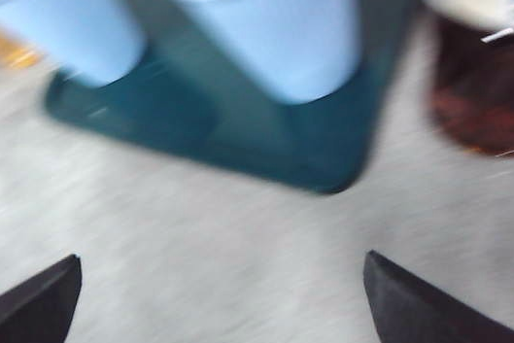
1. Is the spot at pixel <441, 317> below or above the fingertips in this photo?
The spot at pixel <441, 317> appears below the fingertips in the photo.
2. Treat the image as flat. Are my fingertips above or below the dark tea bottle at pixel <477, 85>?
In the image, the fingertips are below the dark tea bottle at pixel <477, 85>.
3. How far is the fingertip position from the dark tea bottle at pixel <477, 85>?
The dark tea bottle at pixel <477, 85> is 0.129 m away.
